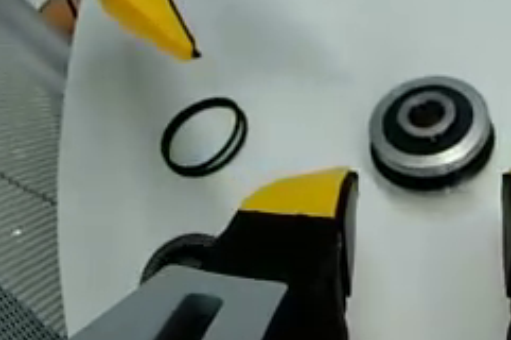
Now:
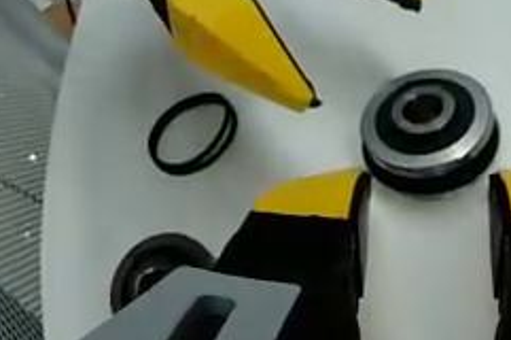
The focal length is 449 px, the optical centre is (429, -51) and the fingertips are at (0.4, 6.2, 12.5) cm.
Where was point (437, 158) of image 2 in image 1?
[441, 159]
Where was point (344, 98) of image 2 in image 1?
[349, 100]
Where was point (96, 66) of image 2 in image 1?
[98, 65]
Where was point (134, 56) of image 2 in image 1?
[132, 53]
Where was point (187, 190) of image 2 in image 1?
[203, 192]
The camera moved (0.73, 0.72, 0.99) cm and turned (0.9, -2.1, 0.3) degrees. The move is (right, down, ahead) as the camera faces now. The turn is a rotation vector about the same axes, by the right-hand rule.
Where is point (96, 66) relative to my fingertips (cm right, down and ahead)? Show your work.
In image 1: (98, 65)
Lens distortion: too large to triangulate
Estimated depth ≈ 20.7 cm
Right of the camera ≈ -19.9 cm
Down from the camera ≈ 7.0 cm
From the fingertips = (right, down, depth) - fingertips = (-19.9, 7.0, 20.7) - (0.4, 6.2, 12.5) = (-20.3, 0.8, 8.2) cm
Between the fingers? no
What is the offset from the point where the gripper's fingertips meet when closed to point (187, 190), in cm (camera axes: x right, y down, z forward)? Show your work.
In image 1: (203, 192)
Lens distortion: too large to triangulate
Estimated depth ≈ 13.1 cm
Right of the camera ≈ -8.9 cm
Down from the camera ≈ 8.9 cm
From the fingertips = (right, down, depth) - fingertips = (-8.9, 8.9, 13.1) - (0.4, 6.2, 12.5) = (-9.3, 2.7, 0.6) cm
Between the fingers? no
